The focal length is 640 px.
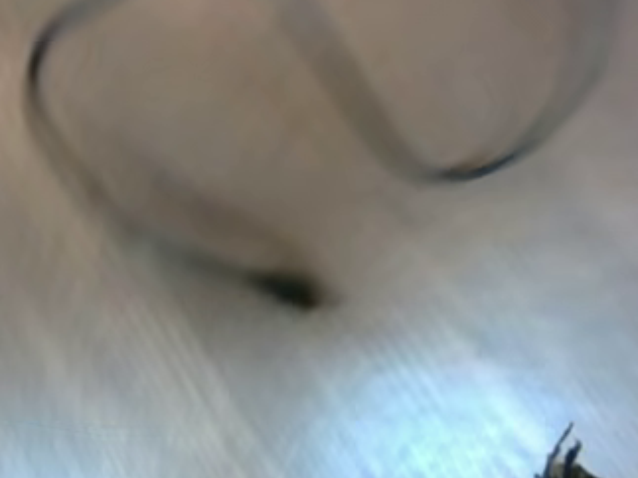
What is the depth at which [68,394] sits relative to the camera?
1.063 feet

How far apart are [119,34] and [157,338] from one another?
6.51 inches

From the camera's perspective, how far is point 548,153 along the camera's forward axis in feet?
1.114

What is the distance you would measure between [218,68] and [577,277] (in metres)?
0.211

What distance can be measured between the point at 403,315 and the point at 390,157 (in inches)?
3.18

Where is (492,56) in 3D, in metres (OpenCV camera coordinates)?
(0.086, -0.092, 0.343)

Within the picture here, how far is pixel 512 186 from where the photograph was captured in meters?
0.338

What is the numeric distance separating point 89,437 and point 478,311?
211mm

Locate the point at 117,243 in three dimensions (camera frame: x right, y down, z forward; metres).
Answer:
(-0.108, 0.003, 0.331)

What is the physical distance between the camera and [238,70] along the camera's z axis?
1.117ft

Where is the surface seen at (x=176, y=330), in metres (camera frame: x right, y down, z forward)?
(-0.075, 0.048, 0.328)

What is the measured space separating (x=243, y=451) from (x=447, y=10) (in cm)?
24.9

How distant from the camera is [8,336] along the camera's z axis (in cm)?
32.6

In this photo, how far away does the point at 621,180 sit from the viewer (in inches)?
13.35

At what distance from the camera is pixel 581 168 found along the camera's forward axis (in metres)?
0.339

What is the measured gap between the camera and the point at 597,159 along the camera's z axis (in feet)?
1.115

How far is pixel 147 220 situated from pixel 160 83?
0.073m

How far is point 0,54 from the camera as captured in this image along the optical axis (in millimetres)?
339
